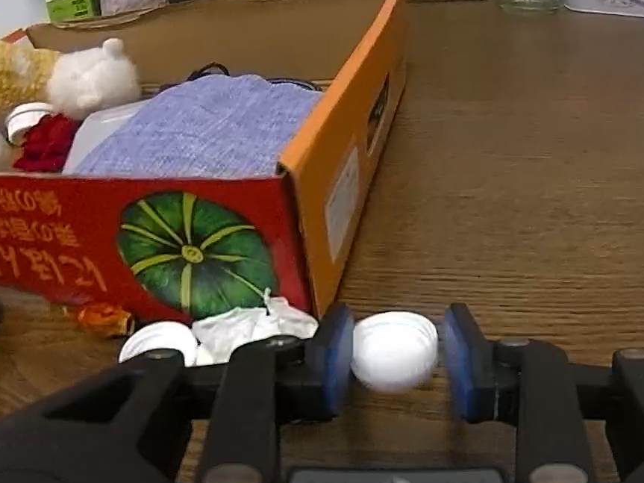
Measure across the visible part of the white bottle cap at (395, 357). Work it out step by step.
True size ≈ 2.0 cm
Edges: (395, 311), (395, 394)
Size in pixels = 394 - 311 = 83 px
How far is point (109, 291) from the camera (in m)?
0.193
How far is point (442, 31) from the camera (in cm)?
47.7
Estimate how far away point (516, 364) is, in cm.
9.5
